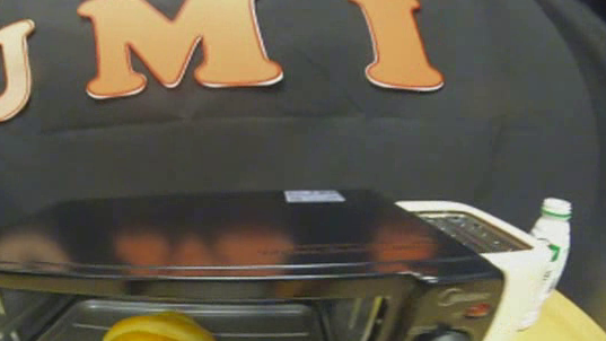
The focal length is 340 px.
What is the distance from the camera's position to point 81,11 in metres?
0.536

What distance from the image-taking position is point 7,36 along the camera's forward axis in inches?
19.68

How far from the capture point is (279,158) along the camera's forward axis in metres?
0.660

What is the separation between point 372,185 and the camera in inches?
28.02

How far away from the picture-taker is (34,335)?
0.180 meters

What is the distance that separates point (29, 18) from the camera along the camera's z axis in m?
0.509

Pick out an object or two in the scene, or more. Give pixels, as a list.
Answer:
- toaster oven (217, 262)

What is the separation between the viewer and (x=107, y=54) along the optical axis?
1.853 feet

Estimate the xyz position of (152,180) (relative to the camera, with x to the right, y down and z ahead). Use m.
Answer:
(-0.304, 0.021, 0.623)

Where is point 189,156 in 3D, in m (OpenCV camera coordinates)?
(-0.225, -0.024, 0.631)

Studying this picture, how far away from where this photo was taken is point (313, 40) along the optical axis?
0.631 m
